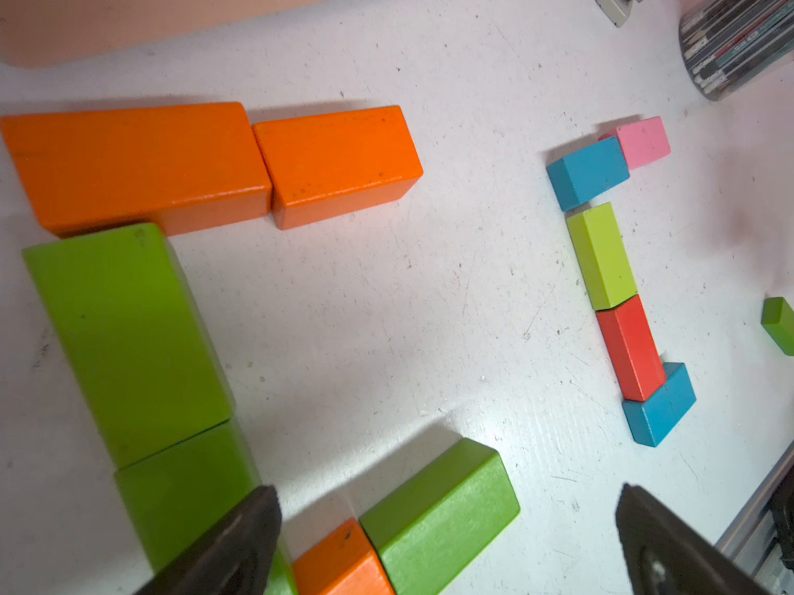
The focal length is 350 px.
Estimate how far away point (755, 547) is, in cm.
29.4
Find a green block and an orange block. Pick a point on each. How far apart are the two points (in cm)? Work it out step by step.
Green block: at (440, 522), depth ≈ 13.5 cm
Orange block: at (343, 581), depth ≈ 11.7 cm
Offset in the image plane ≈ 3.3 cm
Depth offset = 13.5 - 11.7 = 1.8 cm
Distance = √(offset in the image plane² + depth offset²) = √(3.3² + 1.8²) = 3.8 cm
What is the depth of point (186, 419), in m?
0.101
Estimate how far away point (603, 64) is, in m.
0.260
